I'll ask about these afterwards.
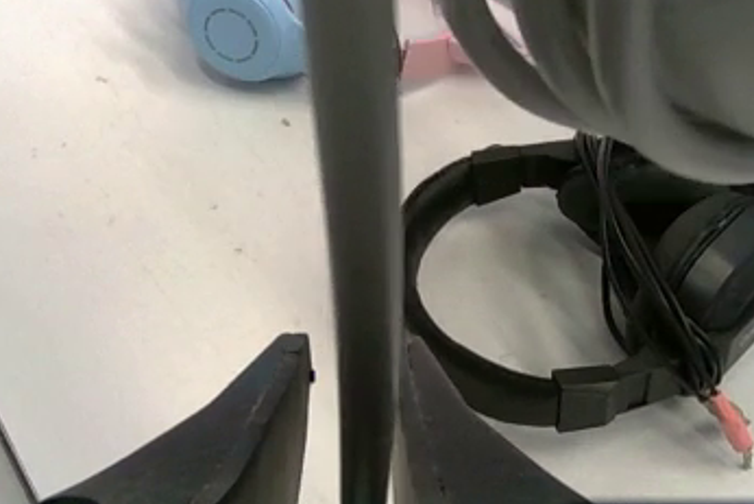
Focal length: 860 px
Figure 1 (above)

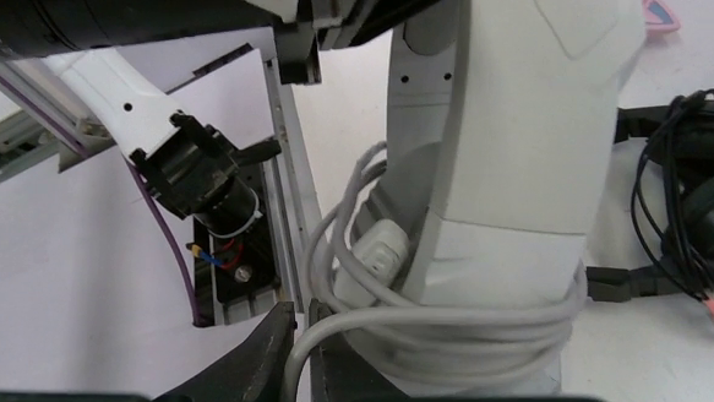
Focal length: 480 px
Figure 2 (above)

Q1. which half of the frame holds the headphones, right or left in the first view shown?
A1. right

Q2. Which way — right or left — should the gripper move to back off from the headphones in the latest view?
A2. left

